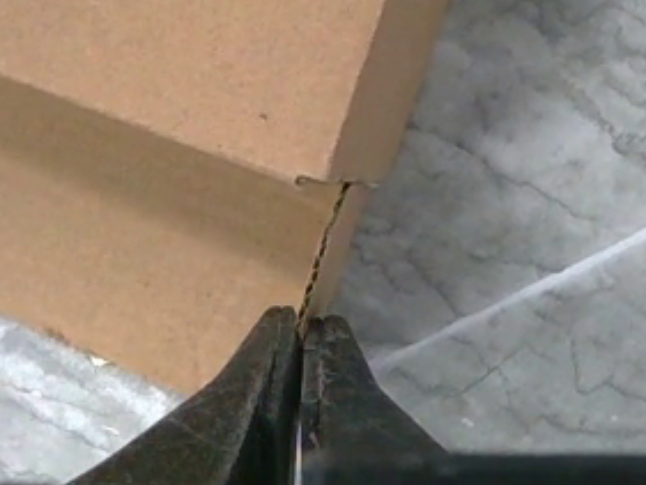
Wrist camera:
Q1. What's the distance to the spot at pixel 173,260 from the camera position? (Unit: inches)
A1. 6.7in.

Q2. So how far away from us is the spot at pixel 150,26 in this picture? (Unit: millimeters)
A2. 117mm.

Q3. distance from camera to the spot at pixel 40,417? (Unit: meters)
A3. 0.186m.

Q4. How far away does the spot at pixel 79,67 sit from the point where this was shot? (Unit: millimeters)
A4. 119mm.

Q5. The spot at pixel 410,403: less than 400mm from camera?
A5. Yes.

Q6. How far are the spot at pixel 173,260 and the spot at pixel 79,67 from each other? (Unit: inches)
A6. 2.3in.

